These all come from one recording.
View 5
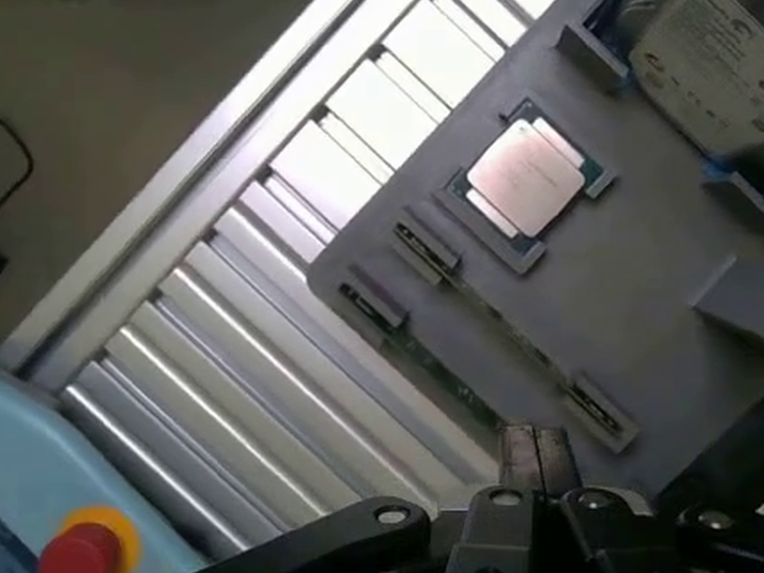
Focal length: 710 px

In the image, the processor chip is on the right.
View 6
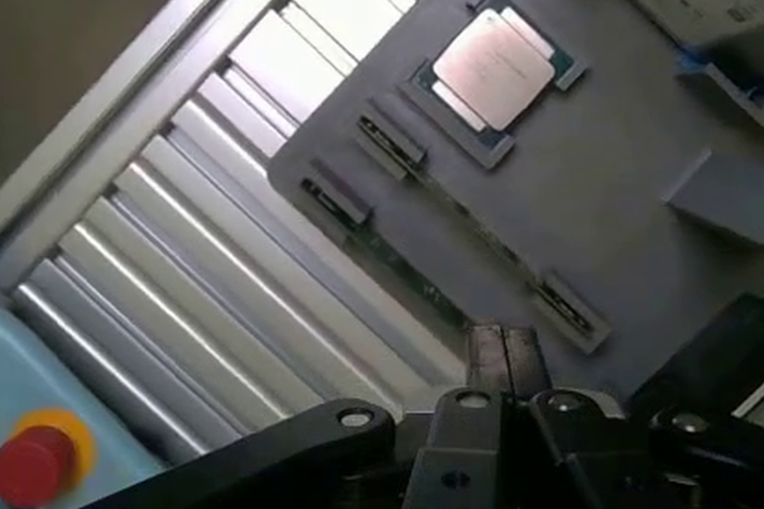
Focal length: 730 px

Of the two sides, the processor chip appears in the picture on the right.
